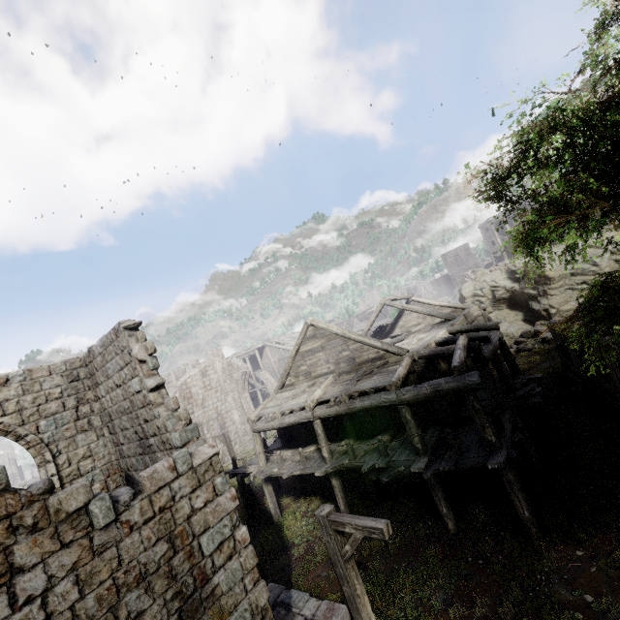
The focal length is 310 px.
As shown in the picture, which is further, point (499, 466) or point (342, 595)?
point (342, 595)

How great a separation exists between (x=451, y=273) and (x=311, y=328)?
63830 mm

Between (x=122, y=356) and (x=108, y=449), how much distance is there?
4005 millimetres

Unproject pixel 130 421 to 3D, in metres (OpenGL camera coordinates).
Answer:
(-5.29, -3.30, -9.13)

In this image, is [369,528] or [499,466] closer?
[369,528]

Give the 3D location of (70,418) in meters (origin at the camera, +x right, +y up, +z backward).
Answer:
(-7.69, -3.46, -9.94)

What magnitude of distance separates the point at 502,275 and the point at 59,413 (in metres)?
35.6

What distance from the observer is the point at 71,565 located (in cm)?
495

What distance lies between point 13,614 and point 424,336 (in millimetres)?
16930

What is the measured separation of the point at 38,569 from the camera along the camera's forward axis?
184 inches

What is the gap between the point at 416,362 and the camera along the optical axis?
13.1 m

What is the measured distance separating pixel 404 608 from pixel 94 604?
314 inches

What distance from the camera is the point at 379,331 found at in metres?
27.1

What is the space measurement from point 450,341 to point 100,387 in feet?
46.1

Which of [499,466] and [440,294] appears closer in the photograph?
[499,466]

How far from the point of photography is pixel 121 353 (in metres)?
8.76

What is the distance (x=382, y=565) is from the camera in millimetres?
10438

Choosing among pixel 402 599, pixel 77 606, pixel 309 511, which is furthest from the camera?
pixel 309 511

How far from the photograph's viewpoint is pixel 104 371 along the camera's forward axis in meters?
9.80

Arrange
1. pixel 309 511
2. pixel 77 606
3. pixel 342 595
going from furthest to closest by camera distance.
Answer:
pixel 309 511 → pixel 342 595 → pixel 77 606

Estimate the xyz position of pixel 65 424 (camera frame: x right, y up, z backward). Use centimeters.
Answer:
(-773, -363, -980)

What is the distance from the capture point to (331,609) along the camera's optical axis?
882 cm

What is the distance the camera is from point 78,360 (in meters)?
10.6
